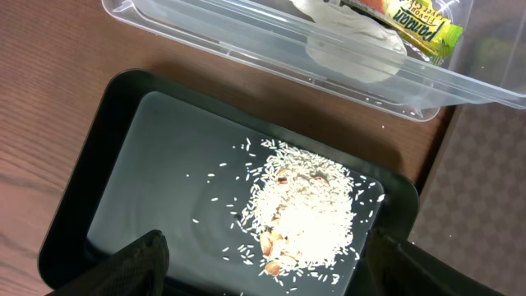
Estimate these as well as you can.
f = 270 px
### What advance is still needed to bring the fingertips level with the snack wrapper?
19.5cm

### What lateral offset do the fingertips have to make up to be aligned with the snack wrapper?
14.4cm right

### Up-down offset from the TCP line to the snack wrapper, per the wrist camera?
6.7cm up

